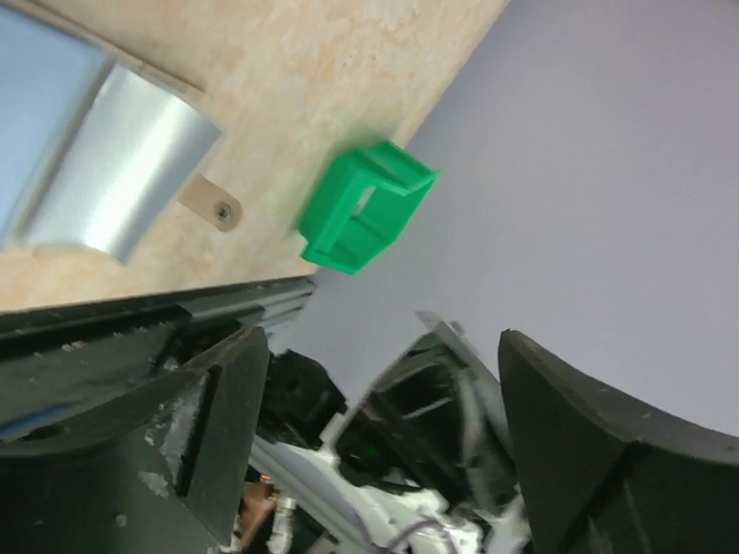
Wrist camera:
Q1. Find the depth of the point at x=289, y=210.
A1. Close to 49.5cm.

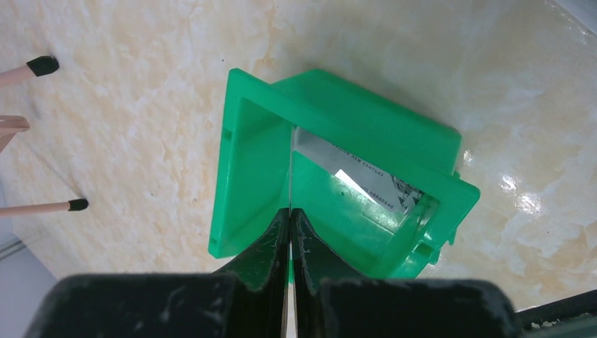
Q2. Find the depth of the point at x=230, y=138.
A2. Close to 16.5cm.

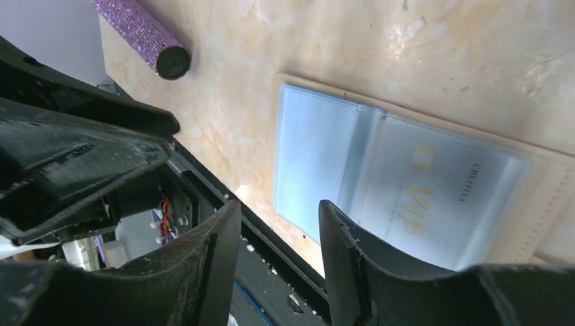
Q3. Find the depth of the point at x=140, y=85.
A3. Close to 40.1cm.

